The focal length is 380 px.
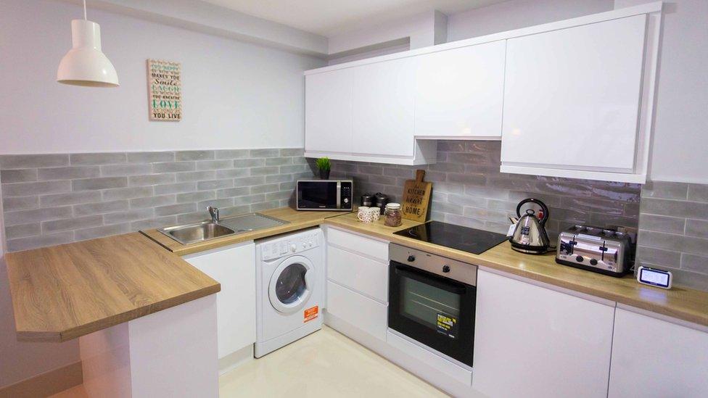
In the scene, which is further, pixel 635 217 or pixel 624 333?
pixel 635 217

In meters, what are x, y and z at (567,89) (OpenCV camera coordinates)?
(1.11, -0.57, 1.95)

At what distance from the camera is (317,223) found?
9.70 feet

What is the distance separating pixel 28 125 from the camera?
2.12 m

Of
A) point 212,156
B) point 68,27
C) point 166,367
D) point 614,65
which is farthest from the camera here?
point 212,156

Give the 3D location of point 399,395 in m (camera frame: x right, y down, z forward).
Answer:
(0.28, 1.23, 2.35)

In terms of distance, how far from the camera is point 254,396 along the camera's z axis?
2316mm

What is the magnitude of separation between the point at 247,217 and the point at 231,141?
0.63 metres

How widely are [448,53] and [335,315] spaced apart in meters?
2.11

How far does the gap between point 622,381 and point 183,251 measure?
7.52 feet

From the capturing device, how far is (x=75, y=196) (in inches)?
89.9

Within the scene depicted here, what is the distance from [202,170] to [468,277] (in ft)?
6.71

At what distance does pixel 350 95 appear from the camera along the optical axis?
305 cm

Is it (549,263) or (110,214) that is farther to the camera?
(110,214)

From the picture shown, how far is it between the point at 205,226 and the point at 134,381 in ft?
4.99

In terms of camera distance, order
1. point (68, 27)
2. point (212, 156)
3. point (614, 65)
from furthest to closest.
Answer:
point (212, 156) > point (68, 27) > point (614, 65)

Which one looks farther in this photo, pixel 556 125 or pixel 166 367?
pixel 556 125

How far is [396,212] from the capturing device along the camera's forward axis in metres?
2.74

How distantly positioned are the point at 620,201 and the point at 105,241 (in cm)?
305

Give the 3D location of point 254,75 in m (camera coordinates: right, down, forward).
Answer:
(-0.82, -1.02, 3.10)

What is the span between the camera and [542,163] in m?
2.08

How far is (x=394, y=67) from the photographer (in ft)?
8.91

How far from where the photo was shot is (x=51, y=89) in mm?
2172
